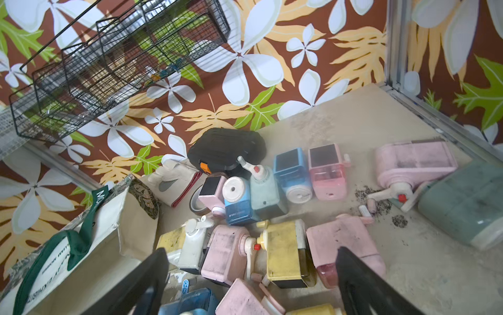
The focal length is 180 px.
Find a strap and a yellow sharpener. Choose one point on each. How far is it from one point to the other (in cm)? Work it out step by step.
Strap: pixel (79, 240), depth: about 32.6 cm
Yellow sharpener: pixel (283, 240), depth: about 27.0 cm
Difference in the image plane: about 36.9 cm
Depth difference = 32.6 - 27.0 = 5.6 cm
Straight-line distance = sqrt(difference in the image plane^2 + depth difference^2) = sqrt(36.9^2 + 5.6^2) = 37.3 cm
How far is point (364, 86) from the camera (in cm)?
50.6
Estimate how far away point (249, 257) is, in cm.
29.7
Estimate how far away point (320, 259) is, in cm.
22.6
